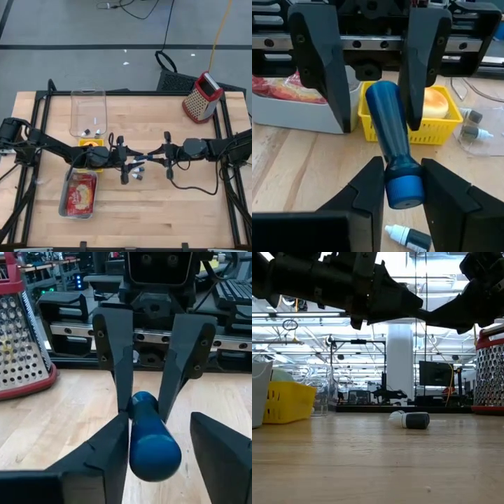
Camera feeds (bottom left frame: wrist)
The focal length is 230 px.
How far am I from the blue bottle at (152, 445), measured at the fingertips in cm? Leave out the unit.
Answer:
2.9
